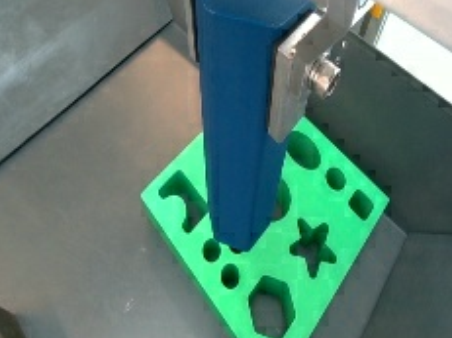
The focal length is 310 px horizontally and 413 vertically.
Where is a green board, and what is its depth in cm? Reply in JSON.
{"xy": [327, 210], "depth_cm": 38.6}
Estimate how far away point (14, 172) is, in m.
0.454
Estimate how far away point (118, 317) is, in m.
0.373
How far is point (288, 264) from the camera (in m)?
0.356
